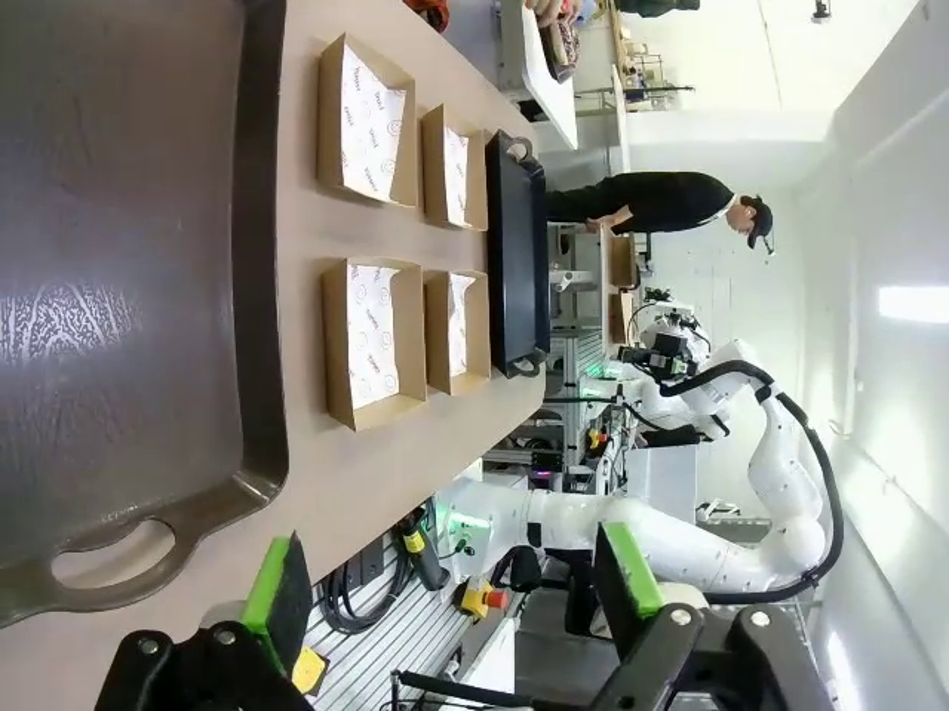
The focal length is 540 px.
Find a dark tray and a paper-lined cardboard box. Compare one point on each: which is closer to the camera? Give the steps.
Dark tray: pixel (519, 273), depth ≈ 92.7 cm
Paper-lined cardboard box: pixel (447, 295), depth ≈ 59.0 cm
Depths: 59.0 < 92.7
Answer: paper-lined cardboard box
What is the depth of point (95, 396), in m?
0.236
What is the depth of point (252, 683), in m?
0.074
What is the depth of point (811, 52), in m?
2.783
